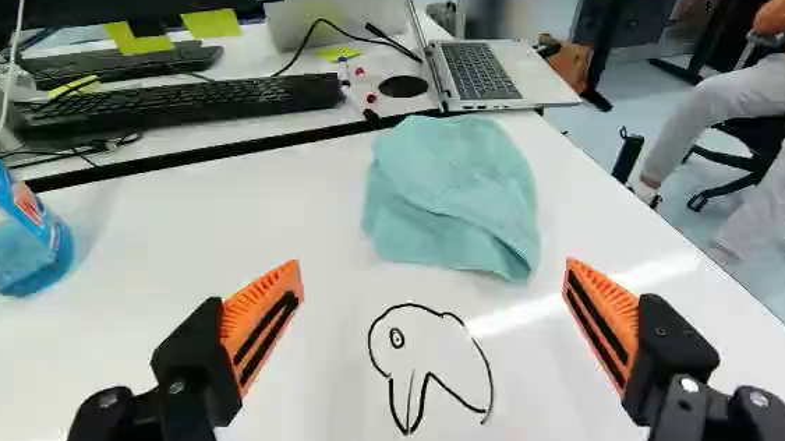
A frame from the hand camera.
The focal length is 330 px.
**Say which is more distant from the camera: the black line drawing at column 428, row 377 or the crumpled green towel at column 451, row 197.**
The crumpled green towel.

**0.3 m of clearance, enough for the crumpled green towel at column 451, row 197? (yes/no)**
Yes.

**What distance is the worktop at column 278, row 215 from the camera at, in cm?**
37 cm.

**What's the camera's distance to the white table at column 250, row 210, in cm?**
38 cm.

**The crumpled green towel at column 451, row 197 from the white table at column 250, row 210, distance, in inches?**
9 in.

